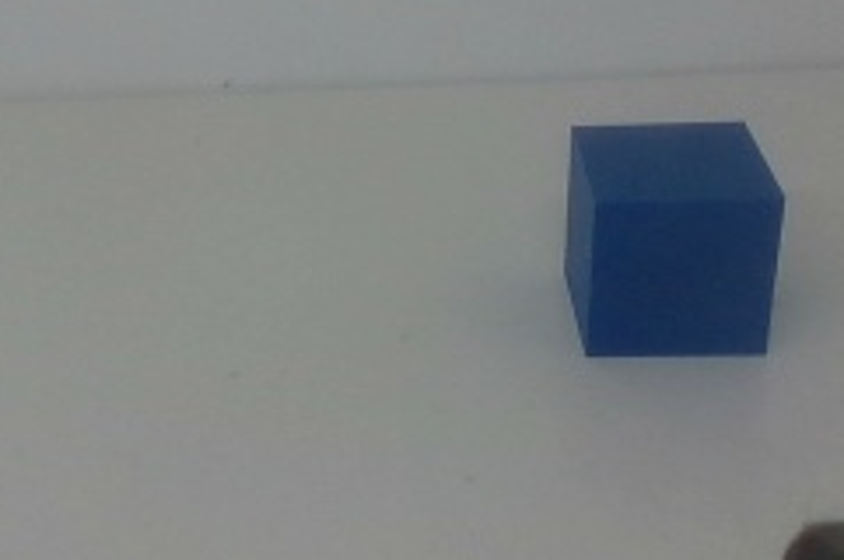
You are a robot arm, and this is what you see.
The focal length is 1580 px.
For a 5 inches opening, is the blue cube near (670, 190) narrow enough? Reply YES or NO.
YES
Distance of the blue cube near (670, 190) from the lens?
44.1 centimeters
